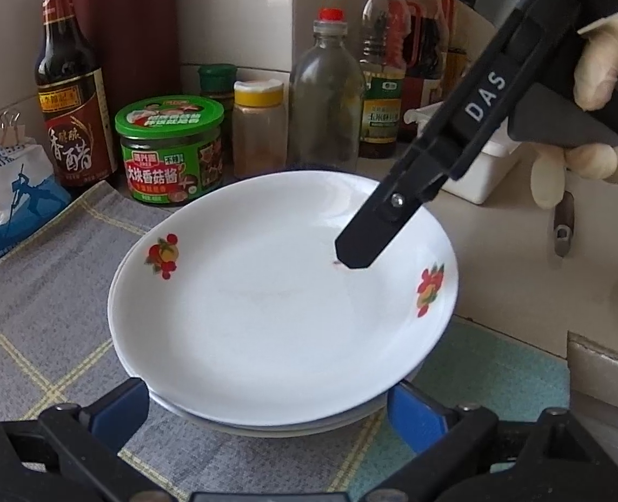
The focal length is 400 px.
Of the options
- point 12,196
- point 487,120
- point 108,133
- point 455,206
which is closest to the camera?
point 487,120

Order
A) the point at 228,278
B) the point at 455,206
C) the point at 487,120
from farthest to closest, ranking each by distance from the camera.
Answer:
the point at 455,206
the point at 228,278
the point at 487,120

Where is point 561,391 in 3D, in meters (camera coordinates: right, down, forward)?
(0.165, 0.084, 0.210)

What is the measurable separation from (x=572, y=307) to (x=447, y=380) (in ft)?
0.503

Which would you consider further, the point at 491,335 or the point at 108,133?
the point at 108,133

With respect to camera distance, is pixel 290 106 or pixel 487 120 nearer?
pixel 487 120

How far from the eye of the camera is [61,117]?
30.9cm

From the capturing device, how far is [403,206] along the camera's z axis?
0.155m

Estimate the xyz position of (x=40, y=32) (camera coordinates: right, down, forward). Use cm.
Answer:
(-29.2, -25.9, 33.3)

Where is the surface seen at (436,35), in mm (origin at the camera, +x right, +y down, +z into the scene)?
(173, -286, 461)

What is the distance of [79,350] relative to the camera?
0.701 ft

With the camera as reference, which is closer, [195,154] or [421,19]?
[195,154]

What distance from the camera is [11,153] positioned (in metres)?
0.296

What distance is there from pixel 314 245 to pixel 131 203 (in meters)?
0.206

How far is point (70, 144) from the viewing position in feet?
1.068

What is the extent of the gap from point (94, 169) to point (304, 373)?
30.1 cm

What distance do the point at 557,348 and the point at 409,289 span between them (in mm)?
141

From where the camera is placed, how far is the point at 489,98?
4.73 inches

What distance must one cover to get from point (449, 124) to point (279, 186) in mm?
146

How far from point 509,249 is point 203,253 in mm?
267

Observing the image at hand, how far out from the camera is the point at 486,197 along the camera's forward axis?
1.273ft

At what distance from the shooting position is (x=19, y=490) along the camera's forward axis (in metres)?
0.047

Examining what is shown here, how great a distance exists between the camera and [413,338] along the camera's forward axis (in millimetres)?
171
